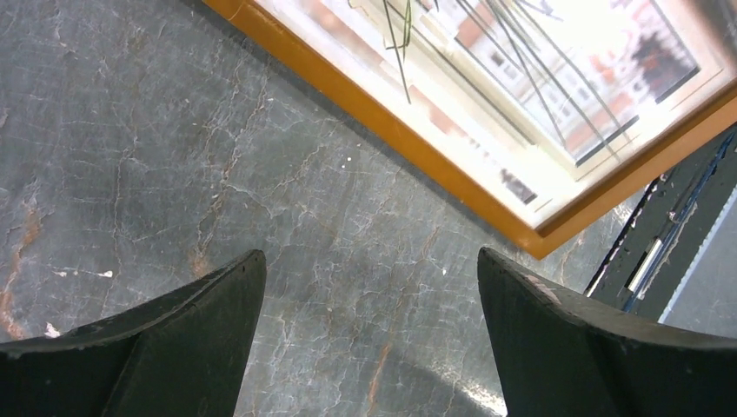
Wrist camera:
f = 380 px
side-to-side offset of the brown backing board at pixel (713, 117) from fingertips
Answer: 24.9 cm to the right
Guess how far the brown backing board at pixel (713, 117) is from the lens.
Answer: 27.1 cm
